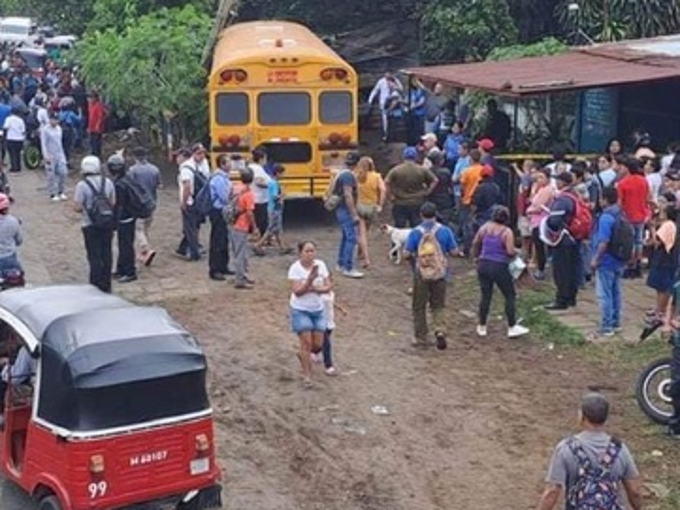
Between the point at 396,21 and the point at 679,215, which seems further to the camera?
the point at 396,21

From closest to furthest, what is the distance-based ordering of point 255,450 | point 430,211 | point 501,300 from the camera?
point 255,450 → point 430,211 → point 501,300

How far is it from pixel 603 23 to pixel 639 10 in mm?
805

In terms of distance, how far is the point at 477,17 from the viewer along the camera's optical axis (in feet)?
91.8

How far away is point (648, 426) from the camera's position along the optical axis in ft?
38.1

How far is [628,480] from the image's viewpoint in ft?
24.6

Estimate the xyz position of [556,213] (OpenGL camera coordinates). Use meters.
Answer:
(2.42, 0.46, -14.84)

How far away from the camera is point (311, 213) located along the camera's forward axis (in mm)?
22286

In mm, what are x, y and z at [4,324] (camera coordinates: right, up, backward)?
(-2586, -538, -10167)

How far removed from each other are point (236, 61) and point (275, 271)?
13.7ft

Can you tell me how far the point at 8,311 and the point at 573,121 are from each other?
17221 millimetres

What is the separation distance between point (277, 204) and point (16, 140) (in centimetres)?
852

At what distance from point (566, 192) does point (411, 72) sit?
8.36 m

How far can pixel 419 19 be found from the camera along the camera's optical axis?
1172 inches

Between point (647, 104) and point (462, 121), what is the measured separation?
10.9 feet

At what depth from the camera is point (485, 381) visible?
13223 millimetres

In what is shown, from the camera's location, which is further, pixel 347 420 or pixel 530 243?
pixel 530 243

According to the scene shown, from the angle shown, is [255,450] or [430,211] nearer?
[255,450]

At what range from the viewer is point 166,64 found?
25.3 m

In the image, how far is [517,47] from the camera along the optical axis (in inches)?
1064

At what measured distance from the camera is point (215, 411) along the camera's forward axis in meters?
12.2

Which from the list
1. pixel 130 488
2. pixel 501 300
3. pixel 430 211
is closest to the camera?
pixel 130 488

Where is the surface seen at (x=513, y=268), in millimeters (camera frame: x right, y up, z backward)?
(1913, -145, -14660)
